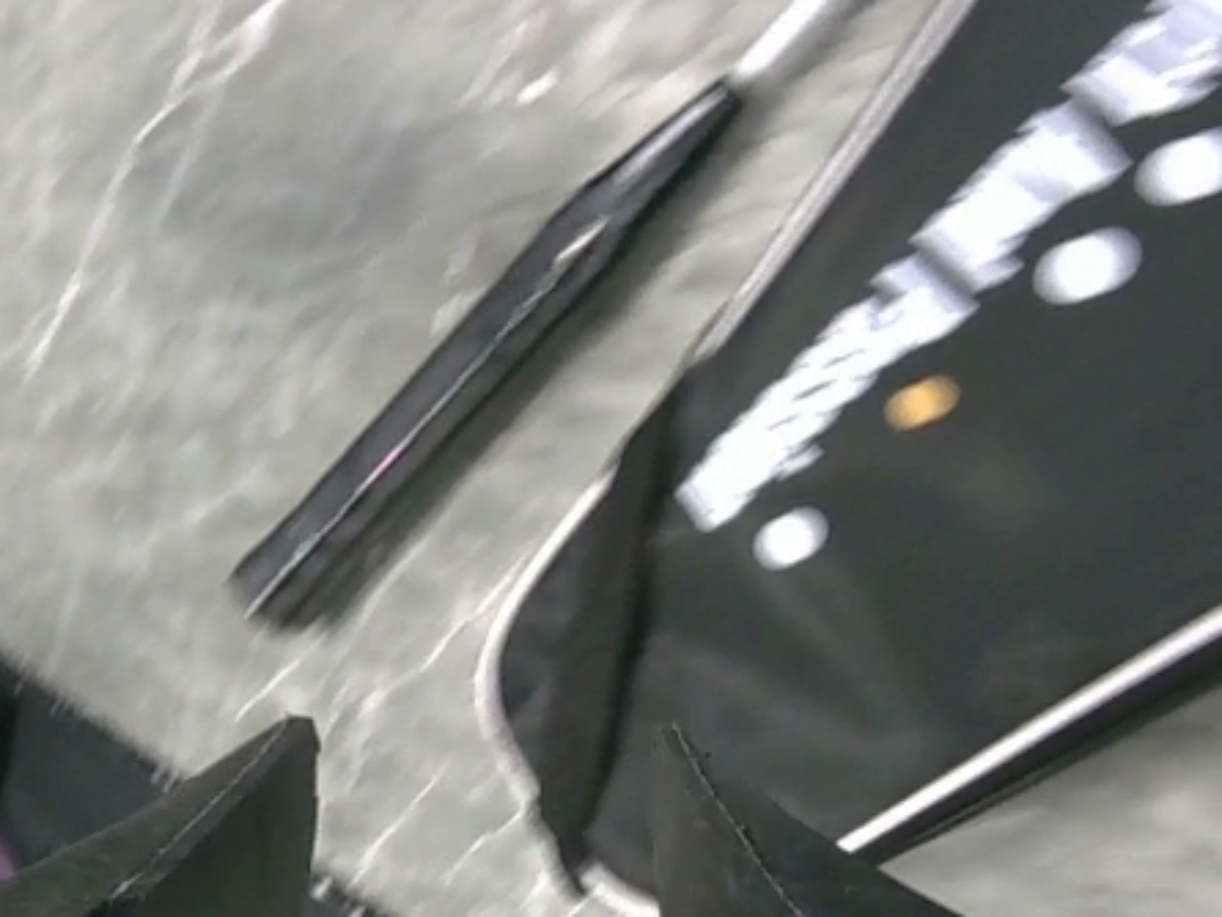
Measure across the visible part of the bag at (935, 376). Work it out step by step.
Actual size ≈ 16.3 cm
Edges: (935, 53), (935, 827)
Apparent size = 827 - 53 = 774 px
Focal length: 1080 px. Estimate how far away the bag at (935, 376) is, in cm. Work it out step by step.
Depth = focal length · actual size / apparent size = 1080 · 16.3 / 774 = 22.7 cm
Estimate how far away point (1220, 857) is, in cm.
22.8
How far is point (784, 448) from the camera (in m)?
0.237
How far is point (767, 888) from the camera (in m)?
0.088
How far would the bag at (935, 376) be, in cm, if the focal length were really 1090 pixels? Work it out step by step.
Depth = focal length · actual size / apparent size = 1090 · 16.3 / 774 = 23.0 cm
